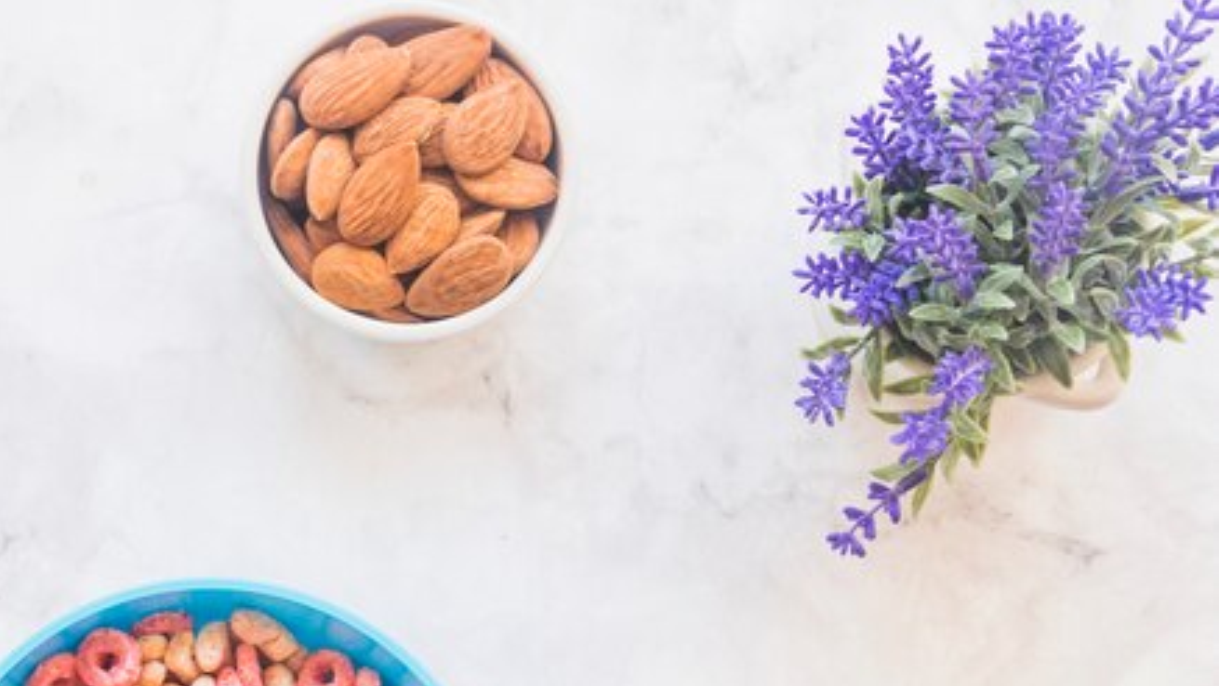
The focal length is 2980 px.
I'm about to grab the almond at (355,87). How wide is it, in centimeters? 1.4 cm
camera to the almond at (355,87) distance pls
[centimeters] 65.1 cm
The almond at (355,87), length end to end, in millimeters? 27 mm
